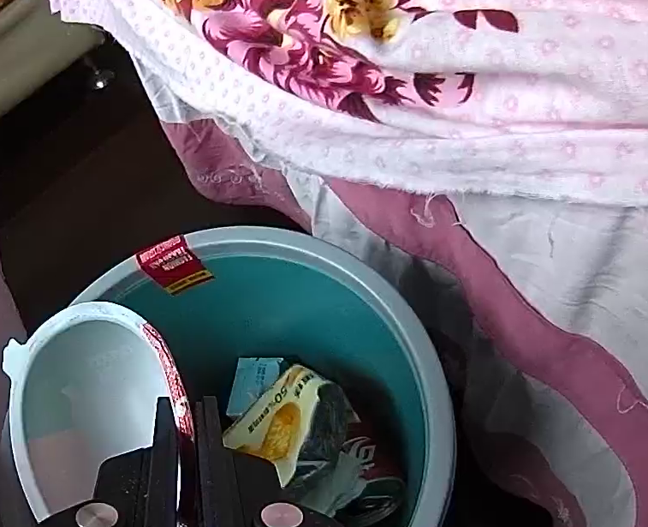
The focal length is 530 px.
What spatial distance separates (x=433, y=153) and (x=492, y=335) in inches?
4.78

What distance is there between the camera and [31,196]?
1.074 meters

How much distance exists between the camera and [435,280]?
317 millimetres

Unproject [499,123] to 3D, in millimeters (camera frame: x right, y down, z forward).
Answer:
(65, -49, 179)

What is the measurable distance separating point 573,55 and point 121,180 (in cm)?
104.7

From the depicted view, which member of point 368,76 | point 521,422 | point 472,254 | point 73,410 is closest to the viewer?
point 73,410

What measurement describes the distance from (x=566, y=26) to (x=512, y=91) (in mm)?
35

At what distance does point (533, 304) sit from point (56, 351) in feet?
0.635

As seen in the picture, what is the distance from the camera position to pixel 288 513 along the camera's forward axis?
0.080m

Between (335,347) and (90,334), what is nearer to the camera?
(90,334)

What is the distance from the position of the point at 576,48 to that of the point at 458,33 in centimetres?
4.0

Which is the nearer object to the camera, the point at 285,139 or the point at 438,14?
the point at 438,14

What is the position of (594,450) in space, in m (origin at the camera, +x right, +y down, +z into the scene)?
(0.159, 0.099, 0.257)

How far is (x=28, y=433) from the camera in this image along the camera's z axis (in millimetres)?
114

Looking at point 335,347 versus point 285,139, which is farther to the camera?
point 335,347

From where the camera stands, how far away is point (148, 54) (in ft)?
1.373

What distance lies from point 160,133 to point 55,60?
0.991 feet

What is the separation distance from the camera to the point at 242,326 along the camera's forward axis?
0.354 m

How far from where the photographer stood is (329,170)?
9.58 inches

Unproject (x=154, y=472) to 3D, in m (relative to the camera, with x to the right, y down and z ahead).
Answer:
(-0.030, 0.039, 0.088)

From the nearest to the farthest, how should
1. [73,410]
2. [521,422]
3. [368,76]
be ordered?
[73,410] < [368,76] < [521,422]

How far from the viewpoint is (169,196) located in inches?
39.25

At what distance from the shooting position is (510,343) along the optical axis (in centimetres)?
25.9
